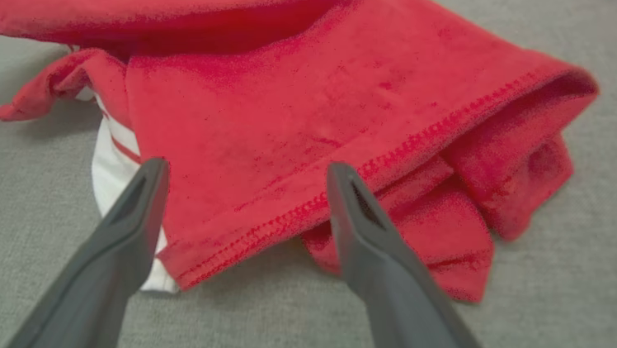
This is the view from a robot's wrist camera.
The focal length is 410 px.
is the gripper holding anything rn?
nothing held, jaws are open
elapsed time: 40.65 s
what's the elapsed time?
40.65 s
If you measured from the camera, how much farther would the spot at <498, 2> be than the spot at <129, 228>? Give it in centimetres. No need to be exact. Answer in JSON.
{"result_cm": 17}
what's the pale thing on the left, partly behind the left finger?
white fabric with a red stripe
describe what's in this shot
A crumpled red garment with a stitched hem lies on a grey surface, with two open dark gripper fingers in front of it.
